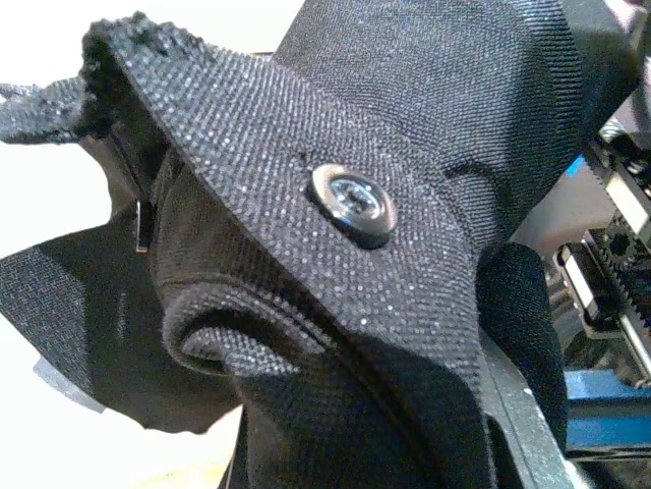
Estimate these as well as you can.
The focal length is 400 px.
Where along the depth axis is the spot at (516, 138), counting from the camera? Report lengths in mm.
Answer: approximately 105 millimetres
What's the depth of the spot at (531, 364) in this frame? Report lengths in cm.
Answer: approximately 9.9 centimetres
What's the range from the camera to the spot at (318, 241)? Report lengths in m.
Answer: approximately 0.064 metres
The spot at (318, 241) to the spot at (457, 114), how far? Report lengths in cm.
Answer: approximately 5.9 centimetres
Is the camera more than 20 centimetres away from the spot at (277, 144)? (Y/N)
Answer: N
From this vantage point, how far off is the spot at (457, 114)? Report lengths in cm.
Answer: approximately 9.9 centimetres
